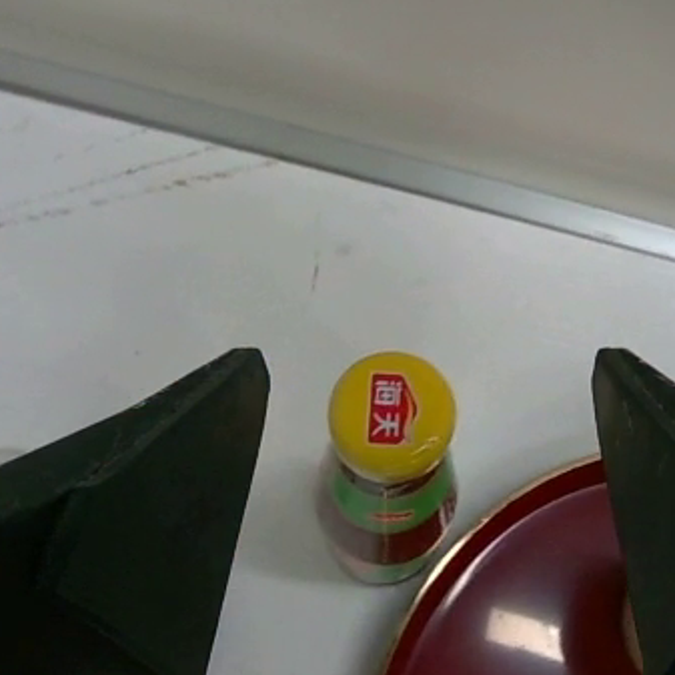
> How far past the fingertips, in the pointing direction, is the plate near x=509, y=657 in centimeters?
0.8 centimeters.
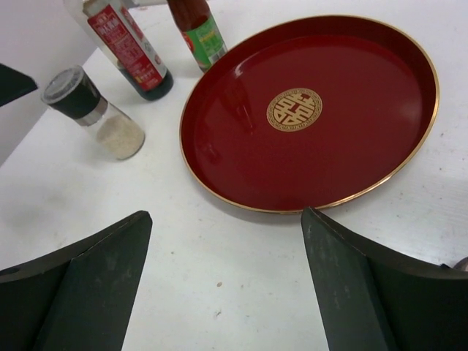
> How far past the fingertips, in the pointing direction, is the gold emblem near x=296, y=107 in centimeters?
22.1 centimeters.
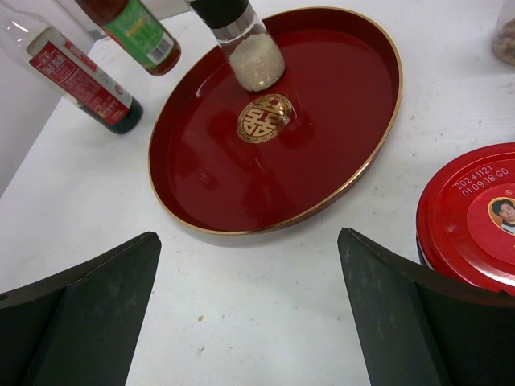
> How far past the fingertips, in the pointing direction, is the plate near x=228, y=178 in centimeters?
16.0 centimeters.
